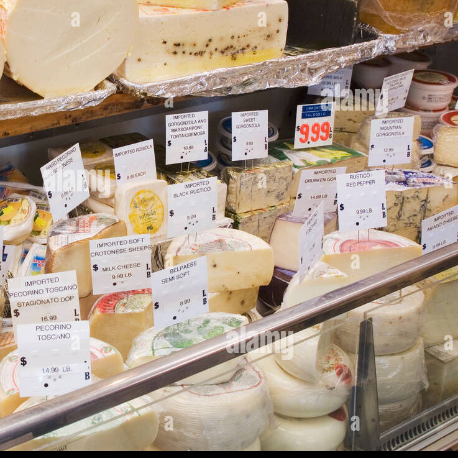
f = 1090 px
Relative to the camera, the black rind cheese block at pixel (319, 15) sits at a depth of 6 feet.
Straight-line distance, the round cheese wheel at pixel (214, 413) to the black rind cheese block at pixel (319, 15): 3 feet.
